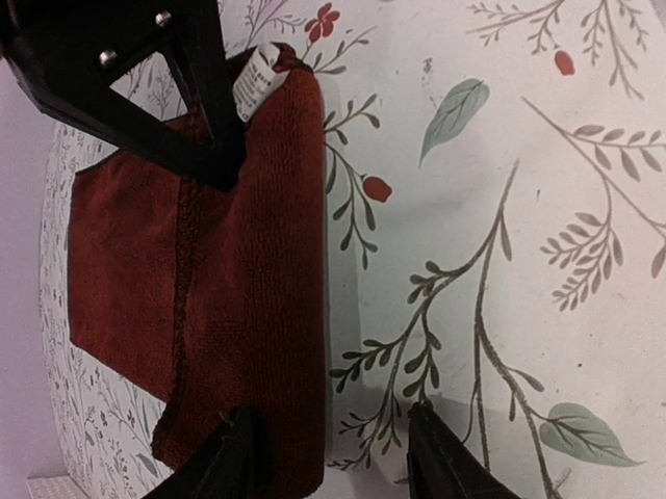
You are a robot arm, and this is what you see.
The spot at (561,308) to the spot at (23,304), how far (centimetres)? It comes to 66 cm.
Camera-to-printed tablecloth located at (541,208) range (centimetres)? Maybe 8 cm.
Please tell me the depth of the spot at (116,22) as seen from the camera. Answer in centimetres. Around 7 cm.
